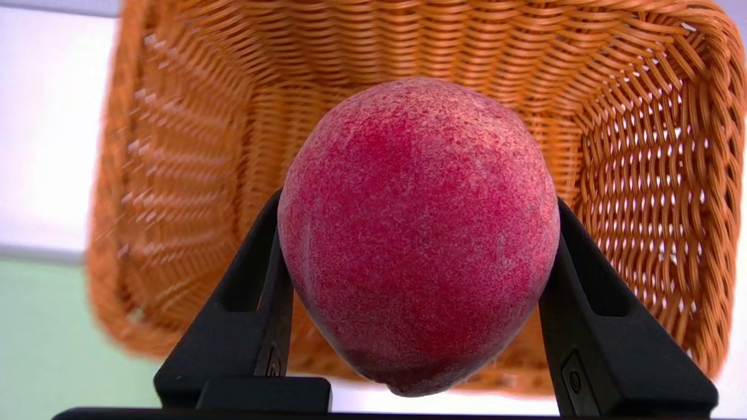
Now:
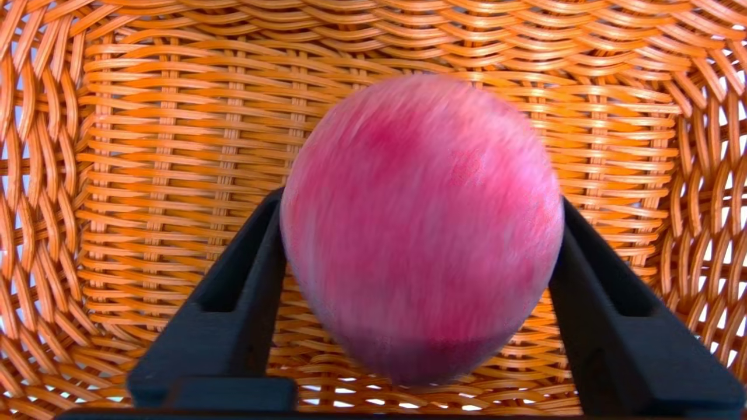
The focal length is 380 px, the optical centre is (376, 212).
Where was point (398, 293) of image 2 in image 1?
moved
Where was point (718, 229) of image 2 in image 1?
[606, 196]
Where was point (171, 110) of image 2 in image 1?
[297, 124]
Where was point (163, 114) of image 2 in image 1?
[292, 125]
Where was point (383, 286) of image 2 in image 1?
moved
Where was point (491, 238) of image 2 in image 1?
moved
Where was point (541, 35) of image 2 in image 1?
[503, 89]
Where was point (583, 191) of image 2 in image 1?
hidden
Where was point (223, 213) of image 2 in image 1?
hidden
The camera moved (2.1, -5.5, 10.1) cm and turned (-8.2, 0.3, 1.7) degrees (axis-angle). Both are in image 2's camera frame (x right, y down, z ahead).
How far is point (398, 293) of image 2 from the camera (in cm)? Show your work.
Same point in image 1: it moved, so can't triangulate
Depth ~ 7.7 cm
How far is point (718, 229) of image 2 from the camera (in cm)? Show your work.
Same point in image 1: (606, 196)
Lens distortion: small
Without the rotation = (606, 196) rotated by (8.2, -0.3, -1.7) degrees = (606, 134)
Disparity in x = 606 - 718 = -112 px
Pixels from centre = 606 - 376 = 230 px
Depth = (focal length * move right - pixels from centre * move ahead) / disparity = (380 * 2.1 - 230 * 10.1) / (-112) = (798 - 2323) / (-112) = -1525 / (-112) = 13.6 cm
